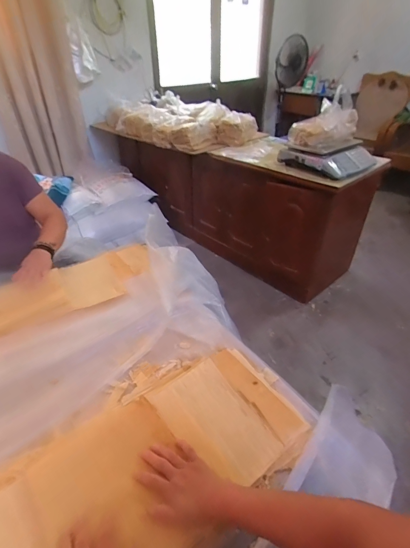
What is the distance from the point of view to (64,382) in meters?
0.774

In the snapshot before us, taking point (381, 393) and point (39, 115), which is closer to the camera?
point (381, 393)

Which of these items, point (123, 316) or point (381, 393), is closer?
point (123, 316)

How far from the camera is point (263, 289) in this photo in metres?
1.884

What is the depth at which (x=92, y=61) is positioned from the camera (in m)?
2.057

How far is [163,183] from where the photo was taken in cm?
228.8

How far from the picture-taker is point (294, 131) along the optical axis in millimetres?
1490

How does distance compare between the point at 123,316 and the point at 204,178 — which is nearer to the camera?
the point at 123,316

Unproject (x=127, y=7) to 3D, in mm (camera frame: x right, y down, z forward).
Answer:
(-553, -1908, 2188)

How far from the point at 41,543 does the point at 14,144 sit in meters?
2.168

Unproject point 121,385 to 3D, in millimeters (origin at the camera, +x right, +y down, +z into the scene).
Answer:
(-208, 274, 756)

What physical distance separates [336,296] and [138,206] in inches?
57.24

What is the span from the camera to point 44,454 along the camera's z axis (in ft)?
1.987

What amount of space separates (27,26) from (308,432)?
2.488 m

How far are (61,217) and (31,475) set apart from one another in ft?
3.007

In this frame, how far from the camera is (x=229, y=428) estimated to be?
0.647 meters

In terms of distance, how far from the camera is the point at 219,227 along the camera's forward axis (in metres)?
2.062

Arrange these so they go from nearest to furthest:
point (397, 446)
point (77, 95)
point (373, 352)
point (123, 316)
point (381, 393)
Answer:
1. point (123, 316)
2. point (397, 446)
3. point (381, 393)
4. point (373, 352)
5. point (77, 95)

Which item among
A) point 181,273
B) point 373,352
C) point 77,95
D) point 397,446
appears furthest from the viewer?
point 77,95

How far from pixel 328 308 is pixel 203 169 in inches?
43.69

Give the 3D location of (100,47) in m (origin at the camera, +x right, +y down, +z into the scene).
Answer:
(-0.764, -1.653, 2.234)

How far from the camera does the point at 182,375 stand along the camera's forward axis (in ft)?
2.391

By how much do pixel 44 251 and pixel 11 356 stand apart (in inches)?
16.01
